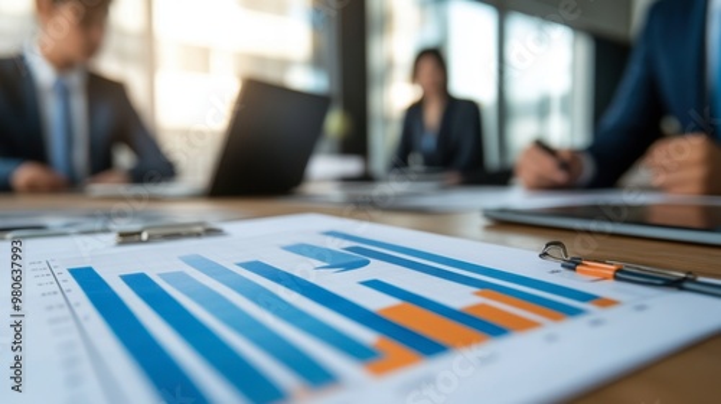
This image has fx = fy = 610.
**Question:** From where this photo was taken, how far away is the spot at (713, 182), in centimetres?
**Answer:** About 85.0cm.

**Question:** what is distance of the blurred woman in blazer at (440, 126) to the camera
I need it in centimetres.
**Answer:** About 249.0cm.

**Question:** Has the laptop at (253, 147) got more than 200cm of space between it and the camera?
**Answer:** No.

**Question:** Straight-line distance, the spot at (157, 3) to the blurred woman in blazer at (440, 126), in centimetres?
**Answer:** About 134.6cm.

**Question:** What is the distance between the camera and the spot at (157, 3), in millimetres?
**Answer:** About 2670mm.

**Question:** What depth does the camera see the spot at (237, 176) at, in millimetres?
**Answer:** About 1035mm.

